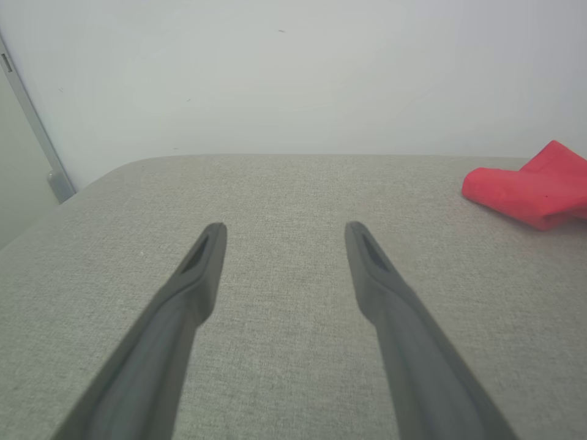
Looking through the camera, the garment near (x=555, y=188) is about 25.7 cm away.
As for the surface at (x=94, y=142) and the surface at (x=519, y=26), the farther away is the surface at (x=94, y=142).
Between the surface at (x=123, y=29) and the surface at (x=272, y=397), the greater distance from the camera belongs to the surface at (x=123, y=29).
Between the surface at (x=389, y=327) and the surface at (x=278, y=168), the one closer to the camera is the surface at (x=389, y=327).
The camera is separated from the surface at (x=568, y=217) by 24.7 cm.
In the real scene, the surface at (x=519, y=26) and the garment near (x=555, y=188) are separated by 40.6 cm, point to point.
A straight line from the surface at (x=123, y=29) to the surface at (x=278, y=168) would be 45.9 cm long.
